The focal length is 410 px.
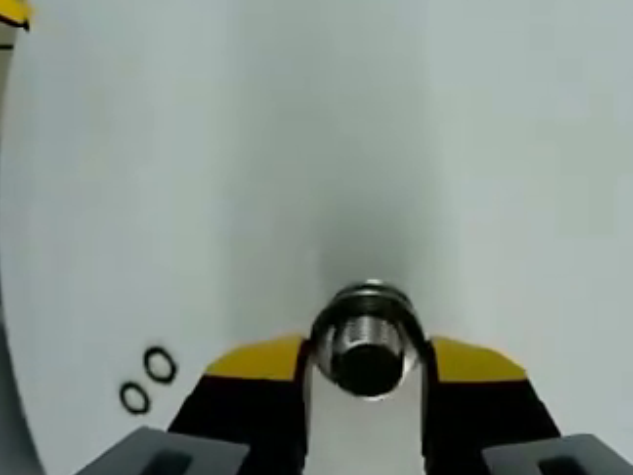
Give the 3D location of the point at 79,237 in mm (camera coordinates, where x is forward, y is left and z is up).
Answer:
(185, 119, -5)

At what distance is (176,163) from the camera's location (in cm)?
17.8

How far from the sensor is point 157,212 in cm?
17.9

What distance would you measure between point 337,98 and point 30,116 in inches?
7.00

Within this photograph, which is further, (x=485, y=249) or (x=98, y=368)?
(x=98, y=368)

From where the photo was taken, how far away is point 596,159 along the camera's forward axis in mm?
153

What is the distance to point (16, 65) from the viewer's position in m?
0.195

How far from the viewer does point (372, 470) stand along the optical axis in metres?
0.167

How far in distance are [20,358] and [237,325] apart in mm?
148

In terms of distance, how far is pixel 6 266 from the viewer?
193 millimetres

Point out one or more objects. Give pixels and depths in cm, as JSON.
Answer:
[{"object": "large washer", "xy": [161, 364], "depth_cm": 17.9}]

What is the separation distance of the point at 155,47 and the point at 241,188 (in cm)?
8.7

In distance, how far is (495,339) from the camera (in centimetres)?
16.0

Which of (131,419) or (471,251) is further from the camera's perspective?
(131,419)

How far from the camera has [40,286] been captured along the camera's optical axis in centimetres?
18.9

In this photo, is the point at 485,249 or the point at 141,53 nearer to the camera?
the point at 485,249

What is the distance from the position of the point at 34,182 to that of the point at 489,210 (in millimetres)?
230

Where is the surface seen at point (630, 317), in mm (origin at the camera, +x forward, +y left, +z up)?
(151, -143, -45)
